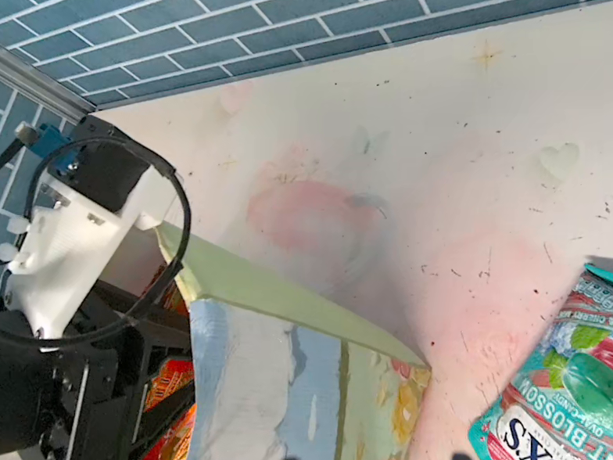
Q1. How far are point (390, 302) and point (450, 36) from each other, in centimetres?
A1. approximately 27.6 centimetres

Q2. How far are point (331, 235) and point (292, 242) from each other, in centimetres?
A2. approximately 4.8 centimetres

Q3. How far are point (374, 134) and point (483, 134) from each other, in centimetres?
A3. approximately 12.2 centimetres

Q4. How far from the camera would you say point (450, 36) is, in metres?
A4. approximately 0.546 metres

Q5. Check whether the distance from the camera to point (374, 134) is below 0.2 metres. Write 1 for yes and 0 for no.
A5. 0

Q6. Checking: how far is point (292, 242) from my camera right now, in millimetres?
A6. approximately 571 millimetres

